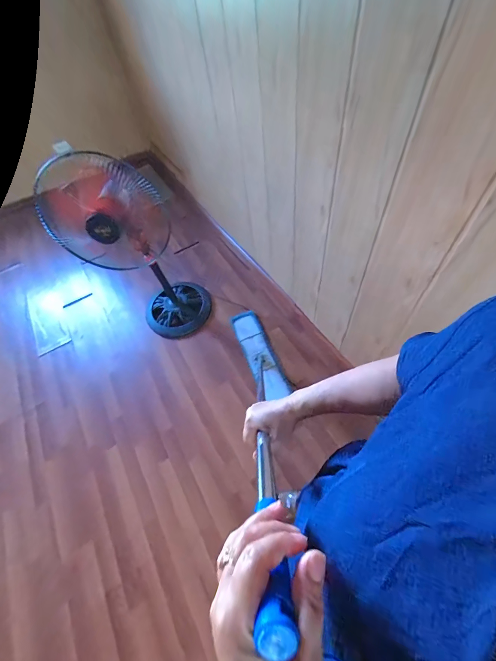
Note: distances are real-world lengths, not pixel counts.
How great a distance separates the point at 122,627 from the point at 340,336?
1.31 metres

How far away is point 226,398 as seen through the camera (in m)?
1.38

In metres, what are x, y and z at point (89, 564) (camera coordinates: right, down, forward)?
(-0.606, 0.893, 1.114)

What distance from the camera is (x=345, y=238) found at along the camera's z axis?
2.810 feet

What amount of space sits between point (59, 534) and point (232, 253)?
5.310 feet

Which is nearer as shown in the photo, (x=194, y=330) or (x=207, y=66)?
(x=207, y=66)

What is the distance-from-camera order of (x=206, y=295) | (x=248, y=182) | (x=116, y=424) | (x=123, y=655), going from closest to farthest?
(x=123, y=655), (x=116, y=424), (x=248, y=182), (x=206, y=295)

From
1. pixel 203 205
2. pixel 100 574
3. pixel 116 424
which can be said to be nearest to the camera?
pixel 100 574

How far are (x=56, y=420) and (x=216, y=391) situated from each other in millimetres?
763

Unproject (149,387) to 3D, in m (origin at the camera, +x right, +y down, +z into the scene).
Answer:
(-0.480, 0.280, 1.431)

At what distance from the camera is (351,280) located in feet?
3.29

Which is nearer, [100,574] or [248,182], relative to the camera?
[100,574]

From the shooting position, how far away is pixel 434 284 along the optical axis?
0.73 meters

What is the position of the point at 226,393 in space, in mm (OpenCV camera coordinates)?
(-102, 304, 1397)

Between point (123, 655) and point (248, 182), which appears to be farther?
point (248, 182)

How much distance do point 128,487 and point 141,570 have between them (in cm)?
29.2

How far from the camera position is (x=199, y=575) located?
3.439 ft

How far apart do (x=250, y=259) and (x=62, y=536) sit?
1570 mm

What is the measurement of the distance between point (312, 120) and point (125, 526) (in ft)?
5.10

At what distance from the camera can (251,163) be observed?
1379 millimetres

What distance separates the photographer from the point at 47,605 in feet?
3.54

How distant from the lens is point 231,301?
1655mm

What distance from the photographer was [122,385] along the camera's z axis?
1464 mm
